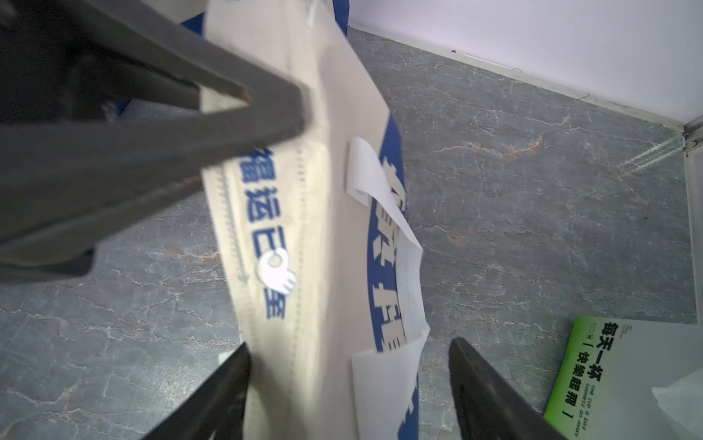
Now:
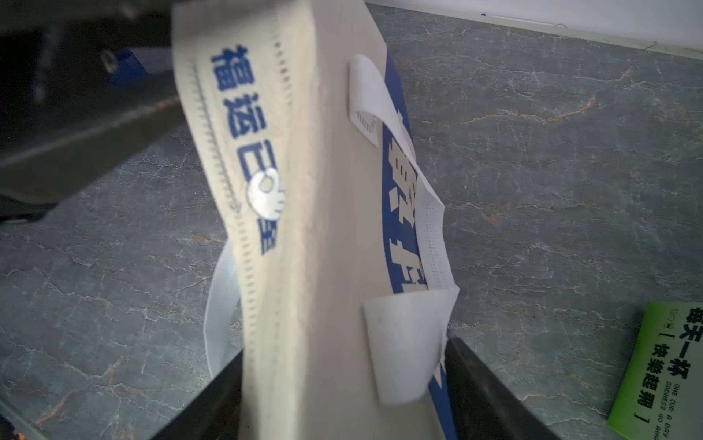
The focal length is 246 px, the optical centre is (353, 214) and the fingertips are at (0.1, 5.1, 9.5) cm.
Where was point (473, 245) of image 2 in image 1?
[440, 265]
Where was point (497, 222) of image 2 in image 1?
[460, 244]
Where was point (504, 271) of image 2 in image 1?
[465, 289]
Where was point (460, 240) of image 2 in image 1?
[429, 260]
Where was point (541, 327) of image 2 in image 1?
[494, 338]
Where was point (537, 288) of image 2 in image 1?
[492, 304]
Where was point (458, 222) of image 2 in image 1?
[427, 243]
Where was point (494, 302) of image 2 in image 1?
[456, 317]
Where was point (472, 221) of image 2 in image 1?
[439, 243]
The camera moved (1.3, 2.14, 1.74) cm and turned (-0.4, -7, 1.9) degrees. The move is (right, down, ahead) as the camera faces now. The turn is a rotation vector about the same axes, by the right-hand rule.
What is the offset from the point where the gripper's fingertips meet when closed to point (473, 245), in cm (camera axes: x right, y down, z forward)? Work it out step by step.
In image 1: (440, 265)
Lens distortion: small, but non-square pixels can throw off triangulation
Depth by eye ≈ 29.2 cm
Right of the camera ≈ 14.3 cm
Down from the camera ≈ 3.5 cm
Offset = (right, down, depth) − fingertips = (14.3, 3.5, 29.2) − (0.1, 5.1, 9.5) = (14.2, -1.6, 19.7) cm
If I closed now, would that point be between the fingertips? no
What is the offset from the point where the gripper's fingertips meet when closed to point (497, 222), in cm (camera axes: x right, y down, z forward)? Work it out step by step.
In image 1: (460, 244)
Lens distortion: small, but non-square pixels can throw off triangulation
Depth by eye ≈ 29.7 cm
Right of the camera = (x − centre x) × depth ÷ focal length = (497 − 353) × 29.7 ÷ 246 = 17.4 cm
Down from the camera = (y − centre y) × depth ÷ focal length = (222 − 214) × 29.7 ÷ 246 = 1.0 cm
Offset = (right, down, depth) − fingertips = (17.4, 1.0, 29.7) − (0.1, 5.1, 9.5) = (17.3, -4.1, 20.2) cm
If I closed now, would that point be between the fingertips? no
